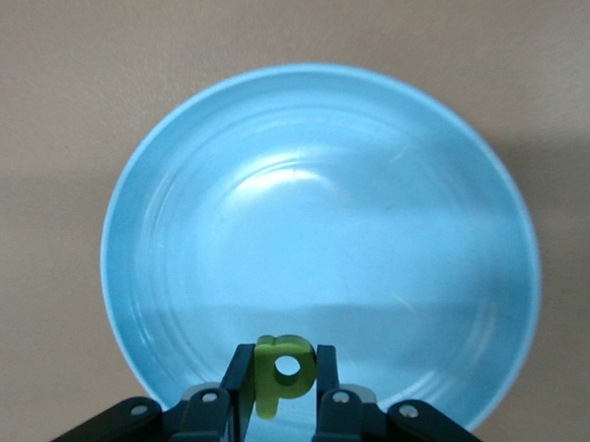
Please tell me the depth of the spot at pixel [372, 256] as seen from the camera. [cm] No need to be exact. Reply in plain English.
It's 19 cm away.
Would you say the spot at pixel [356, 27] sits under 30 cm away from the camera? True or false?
True
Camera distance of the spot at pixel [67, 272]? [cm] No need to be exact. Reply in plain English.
Depth: 23 cm.
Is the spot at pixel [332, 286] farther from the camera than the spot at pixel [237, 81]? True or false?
True
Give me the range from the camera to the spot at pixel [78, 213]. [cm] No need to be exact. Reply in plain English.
The depth is 22 cm.
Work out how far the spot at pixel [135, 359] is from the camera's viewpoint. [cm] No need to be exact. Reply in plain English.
About 20 cm.
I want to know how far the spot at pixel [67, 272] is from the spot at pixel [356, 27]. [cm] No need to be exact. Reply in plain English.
About 20 cm, straight-line.
